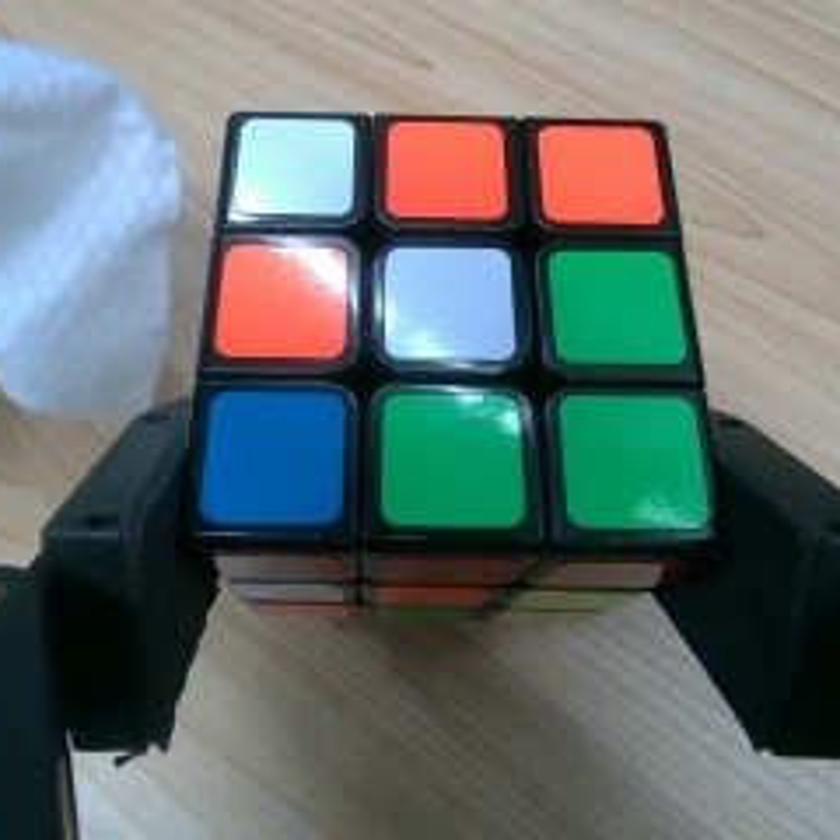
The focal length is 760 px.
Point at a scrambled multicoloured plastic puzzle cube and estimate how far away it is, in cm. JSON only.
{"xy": [453, 460], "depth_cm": 7.0}
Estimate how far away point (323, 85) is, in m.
0.209
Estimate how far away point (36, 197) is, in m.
0.111
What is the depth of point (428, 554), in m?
0.068
